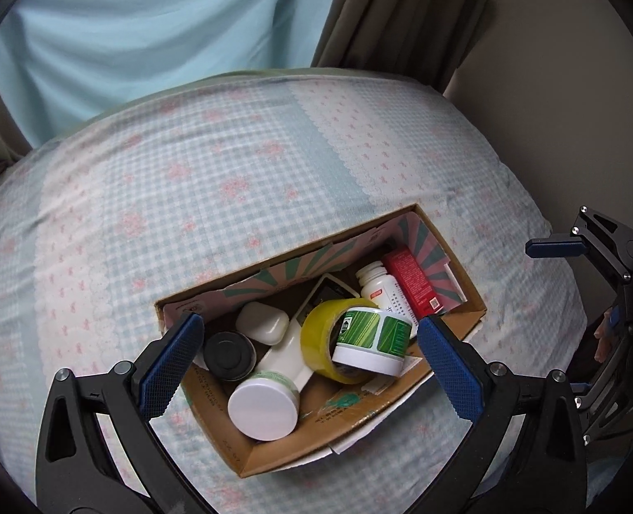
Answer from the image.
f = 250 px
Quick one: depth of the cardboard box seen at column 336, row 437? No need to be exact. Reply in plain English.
17 cm, roughly.
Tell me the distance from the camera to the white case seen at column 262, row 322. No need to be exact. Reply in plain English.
Looks like 27 cm.
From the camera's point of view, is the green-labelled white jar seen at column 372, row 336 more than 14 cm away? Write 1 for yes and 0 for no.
1
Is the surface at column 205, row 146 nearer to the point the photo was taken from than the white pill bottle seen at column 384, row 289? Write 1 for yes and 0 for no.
0
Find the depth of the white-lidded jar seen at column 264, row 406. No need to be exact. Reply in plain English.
That's 21 cm.
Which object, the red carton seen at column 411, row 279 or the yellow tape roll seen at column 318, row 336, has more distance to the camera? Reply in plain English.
The red carton, it's more distant.
